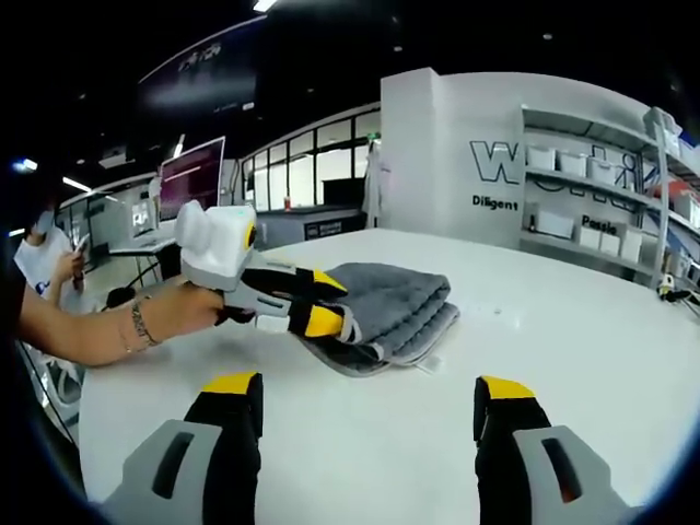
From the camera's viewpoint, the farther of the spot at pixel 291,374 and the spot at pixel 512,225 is the spot at pixel 512,225.
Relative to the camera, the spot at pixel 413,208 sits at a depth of 2545 mm.
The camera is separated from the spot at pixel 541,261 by 624 mm.
